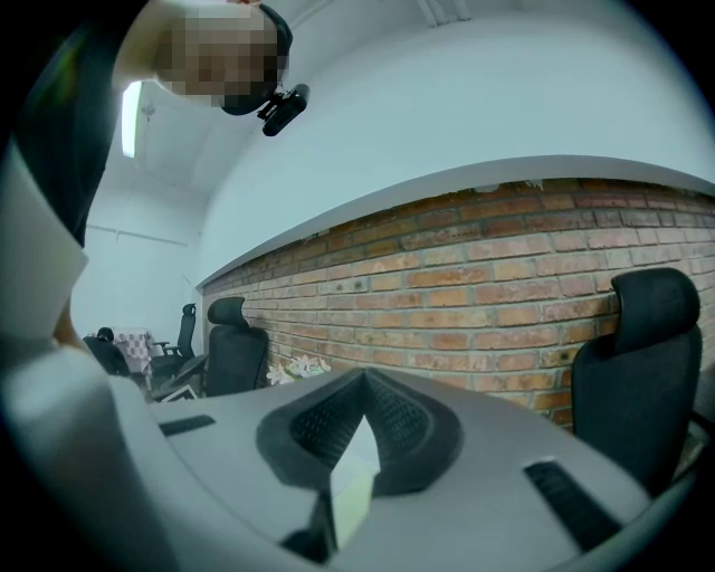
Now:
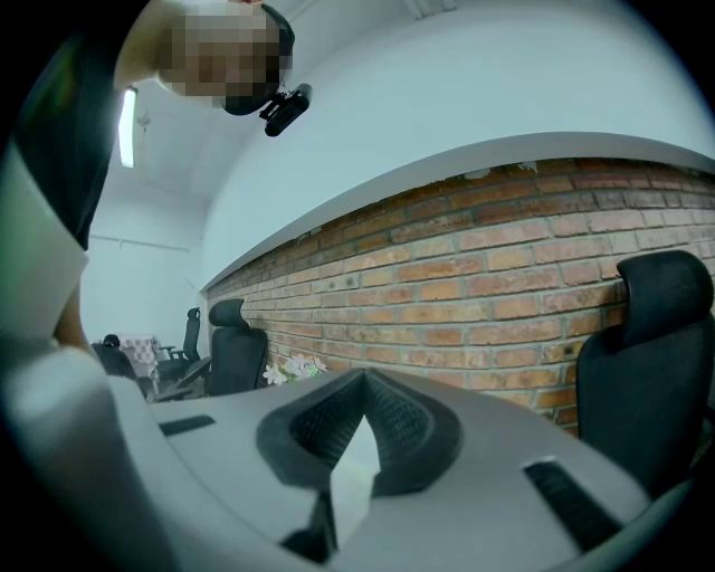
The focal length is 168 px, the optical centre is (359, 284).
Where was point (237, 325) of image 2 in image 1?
[236, 324]
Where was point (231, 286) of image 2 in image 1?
[230, 283]
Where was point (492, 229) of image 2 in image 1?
[498, 242]
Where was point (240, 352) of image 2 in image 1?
[239, 351]
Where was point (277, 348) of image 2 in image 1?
[278, 348]
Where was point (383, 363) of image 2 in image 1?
[390, 366]
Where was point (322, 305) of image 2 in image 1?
[328, 307]
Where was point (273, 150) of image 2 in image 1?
[276, 150]
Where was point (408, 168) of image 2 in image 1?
[424, 179]
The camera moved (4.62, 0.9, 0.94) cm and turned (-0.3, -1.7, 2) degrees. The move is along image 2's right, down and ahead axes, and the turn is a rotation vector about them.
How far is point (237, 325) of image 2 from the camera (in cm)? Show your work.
In image 1: (236, 324)
Lens distortion: too large to triangulate
Depth by eye ≈ 88.1 cm
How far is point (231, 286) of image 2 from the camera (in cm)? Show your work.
In image 1: (230, 283)
Lens distortion: too large to triangulate
Depth by eye ≈ 138.4 cm
